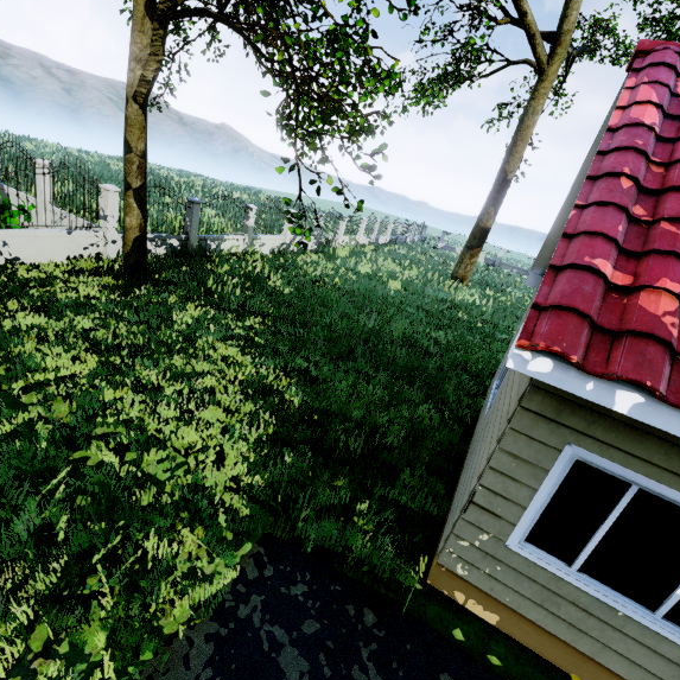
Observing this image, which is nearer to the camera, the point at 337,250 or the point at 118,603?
the point at 118,603

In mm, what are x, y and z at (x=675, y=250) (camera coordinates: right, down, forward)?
(2801, -741, 3263)

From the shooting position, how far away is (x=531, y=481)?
3.85 meters

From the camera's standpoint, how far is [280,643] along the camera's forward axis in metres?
3.62

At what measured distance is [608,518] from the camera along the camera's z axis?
365 cm

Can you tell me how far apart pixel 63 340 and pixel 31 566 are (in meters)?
4.64

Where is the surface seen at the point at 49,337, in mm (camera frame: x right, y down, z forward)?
(-5457, -39, 6962)

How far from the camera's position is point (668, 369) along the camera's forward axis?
2.88 metres

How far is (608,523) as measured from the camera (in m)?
3.66

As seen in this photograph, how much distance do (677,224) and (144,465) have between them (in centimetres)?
650

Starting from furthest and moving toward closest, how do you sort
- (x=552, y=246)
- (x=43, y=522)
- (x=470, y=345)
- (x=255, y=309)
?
(x=470, y=345) → (x=255, y=309) → (x=552, y=246) → (x=43, y=522)

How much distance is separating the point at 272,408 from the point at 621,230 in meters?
5.24

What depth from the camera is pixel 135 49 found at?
8236 mm

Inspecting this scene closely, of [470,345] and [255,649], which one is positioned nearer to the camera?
[255,649]

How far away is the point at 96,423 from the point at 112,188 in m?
8.55

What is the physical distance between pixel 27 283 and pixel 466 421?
1052 cm

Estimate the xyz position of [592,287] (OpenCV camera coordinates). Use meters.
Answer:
(2.09, -0.43, 3.22)

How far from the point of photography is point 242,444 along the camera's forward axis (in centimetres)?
580

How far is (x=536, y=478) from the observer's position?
382 cm

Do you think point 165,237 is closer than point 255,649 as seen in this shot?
No

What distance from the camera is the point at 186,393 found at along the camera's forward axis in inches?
257

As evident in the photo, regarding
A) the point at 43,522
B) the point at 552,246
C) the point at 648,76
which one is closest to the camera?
the point at 43,522

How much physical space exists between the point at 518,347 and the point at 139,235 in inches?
396
